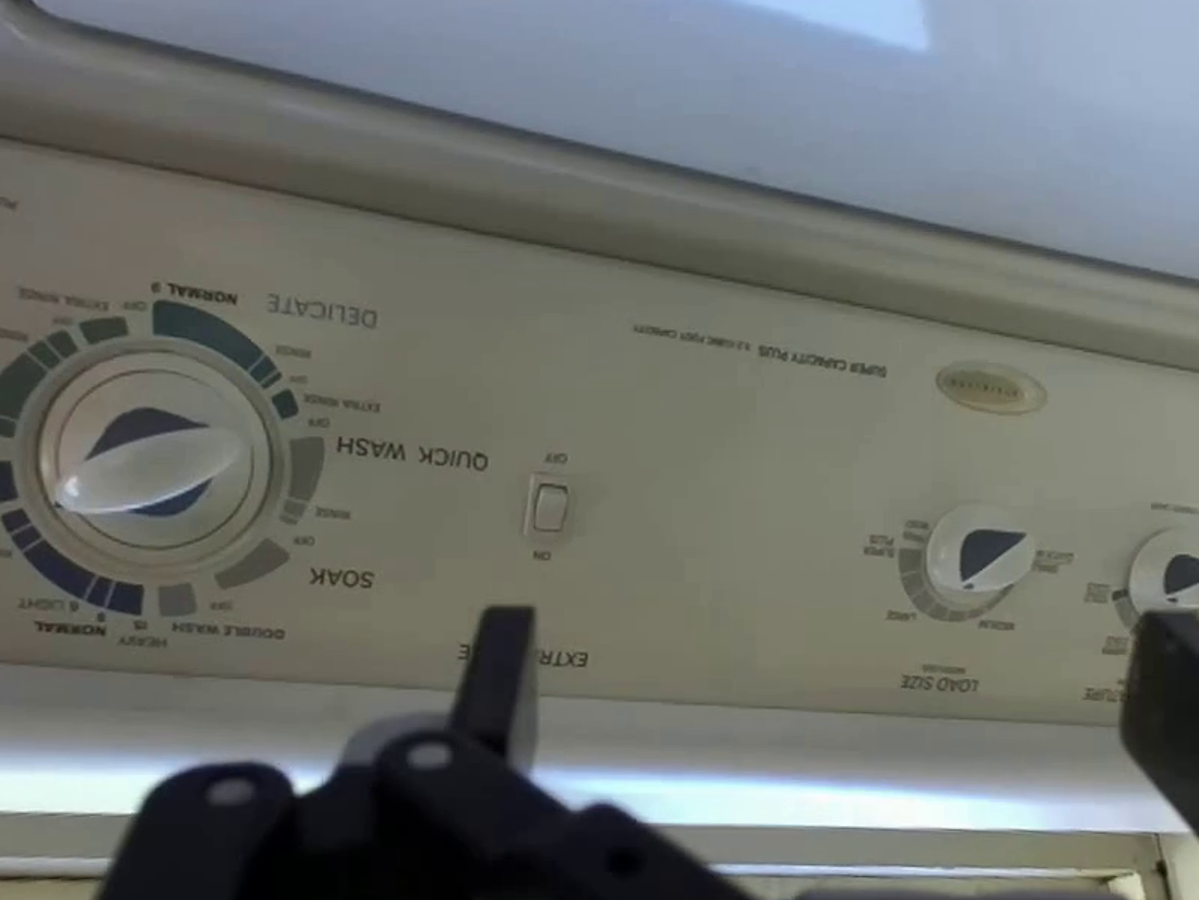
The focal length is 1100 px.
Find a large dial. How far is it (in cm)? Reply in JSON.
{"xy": [154, 461], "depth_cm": 29.9}
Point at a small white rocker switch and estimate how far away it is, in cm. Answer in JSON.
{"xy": [551, 509], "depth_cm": 36.5}
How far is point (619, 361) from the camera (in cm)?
36.8
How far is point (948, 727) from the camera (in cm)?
42.6
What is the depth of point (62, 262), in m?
0.313
